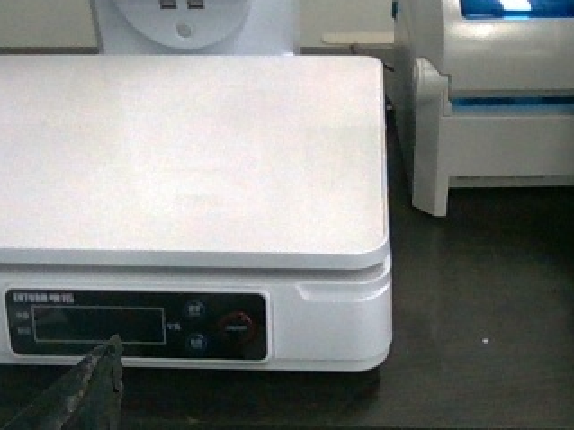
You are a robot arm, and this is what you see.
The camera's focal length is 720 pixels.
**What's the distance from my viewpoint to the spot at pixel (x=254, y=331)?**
36.9 cm

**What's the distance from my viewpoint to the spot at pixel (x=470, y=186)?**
57.2 cm

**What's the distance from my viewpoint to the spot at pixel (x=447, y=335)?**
42.9 cm

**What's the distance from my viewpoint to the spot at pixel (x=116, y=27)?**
67.3 cm

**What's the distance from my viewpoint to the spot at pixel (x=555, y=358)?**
40.8 cm

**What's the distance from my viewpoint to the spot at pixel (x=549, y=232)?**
51.1 cm

